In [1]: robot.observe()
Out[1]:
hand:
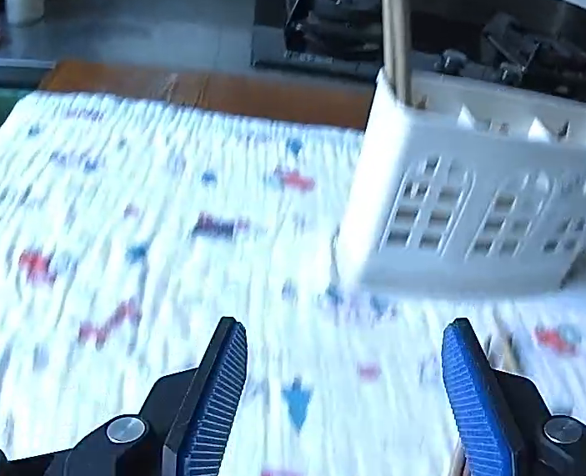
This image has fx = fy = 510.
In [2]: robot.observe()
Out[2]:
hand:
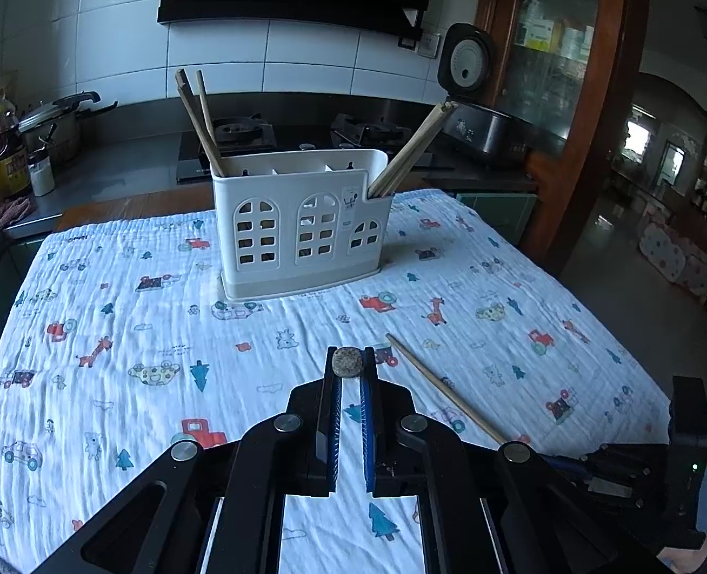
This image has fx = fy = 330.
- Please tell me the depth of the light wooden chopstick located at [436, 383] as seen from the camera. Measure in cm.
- 29.8 cm.
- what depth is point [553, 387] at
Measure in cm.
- 30.7 cm.
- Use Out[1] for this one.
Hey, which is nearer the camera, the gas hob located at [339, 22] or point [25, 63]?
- Point [25, 63].
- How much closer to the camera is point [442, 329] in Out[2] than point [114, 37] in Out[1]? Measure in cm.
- 31.1 cm.
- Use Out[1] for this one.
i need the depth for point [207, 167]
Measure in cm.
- 44.9 cm.
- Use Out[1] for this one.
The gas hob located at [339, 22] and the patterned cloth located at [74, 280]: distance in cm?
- 65.6 cm.
